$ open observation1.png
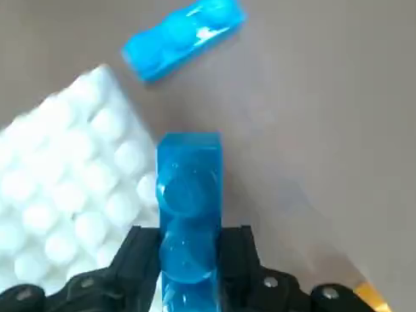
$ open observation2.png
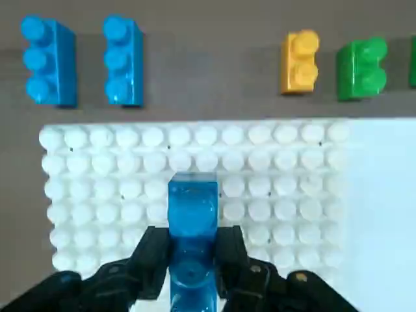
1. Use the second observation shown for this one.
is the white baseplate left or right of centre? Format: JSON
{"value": "right"}
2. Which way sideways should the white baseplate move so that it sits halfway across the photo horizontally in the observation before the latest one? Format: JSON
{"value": "right"}
